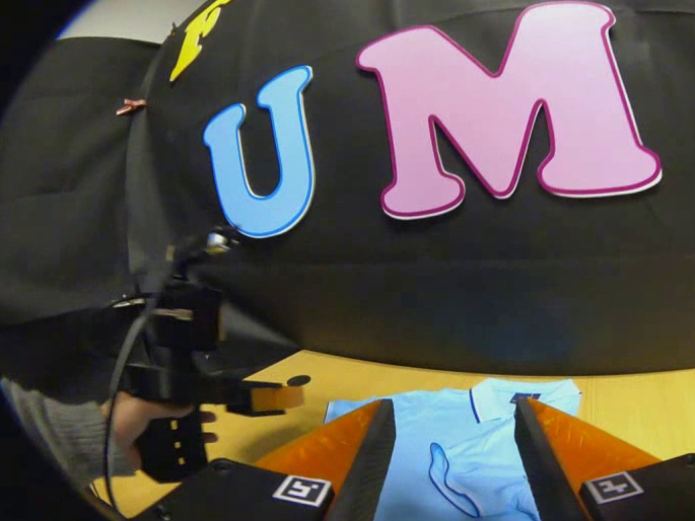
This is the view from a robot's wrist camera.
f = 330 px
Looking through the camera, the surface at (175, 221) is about 84.4 centimeters away.
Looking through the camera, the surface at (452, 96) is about 33.9 centimeters away.
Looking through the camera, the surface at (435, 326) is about 49.8 centimeters away.
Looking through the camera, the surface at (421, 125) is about 37.4 centimeters away.
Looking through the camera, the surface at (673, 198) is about 21.6 centimeters away.
